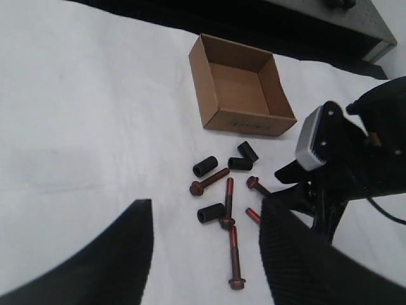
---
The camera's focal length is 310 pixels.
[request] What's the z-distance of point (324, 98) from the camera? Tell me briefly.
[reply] Approximately 64.7 cm.
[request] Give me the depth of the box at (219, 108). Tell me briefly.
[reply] Around 43.1 cm.
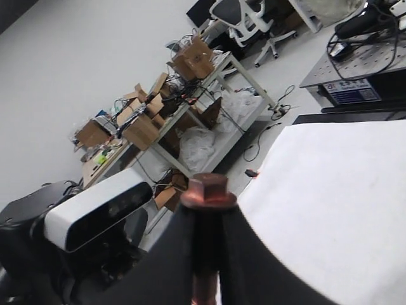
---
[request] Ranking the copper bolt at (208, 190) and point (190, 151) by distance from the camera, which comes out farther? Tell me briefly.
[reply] Point (190, 151).
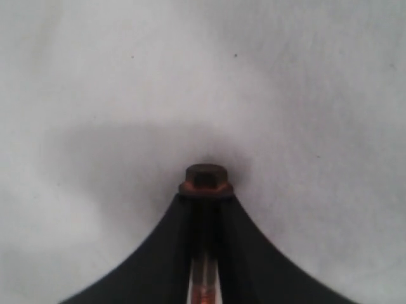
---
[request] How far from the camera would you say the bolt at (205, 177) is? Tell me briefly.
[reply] Approximately 11.1 cm.
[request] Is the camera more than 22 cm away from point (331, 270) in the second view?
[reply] yes
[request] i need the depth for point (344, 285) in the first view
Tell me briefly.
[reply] Roughly 6.5 cm from the viewpoint.
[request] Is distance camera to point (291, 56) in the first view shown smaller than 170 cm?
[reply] yes
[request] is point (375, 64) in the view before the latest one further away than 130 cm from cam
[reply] no
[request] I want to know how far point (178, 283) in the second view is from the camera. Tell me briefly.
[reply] 6.8 cm from the camera.
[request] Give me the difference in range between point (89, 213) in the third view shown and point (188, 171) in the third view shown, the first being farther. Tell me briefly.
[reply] Roughly 2.3 cm farther from the camera.
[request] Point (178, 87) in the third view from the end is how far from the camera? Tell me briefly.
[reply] About 49.3 cm.
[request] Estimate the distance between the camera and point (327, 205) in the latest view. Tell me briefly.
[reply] Looks like 10.9 cm.
